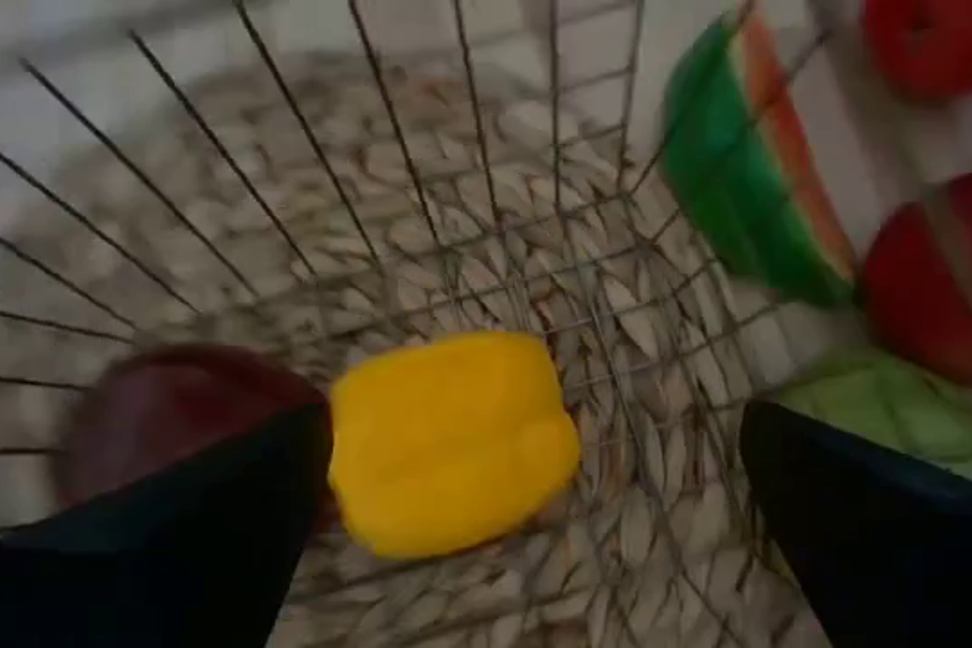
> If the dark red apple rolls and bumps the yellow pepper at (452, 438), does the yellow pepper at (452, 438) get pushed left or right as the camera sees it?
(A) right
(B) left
A
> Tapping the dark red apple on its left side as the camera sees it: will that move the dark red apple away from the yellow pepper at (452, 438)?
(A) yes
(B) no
B
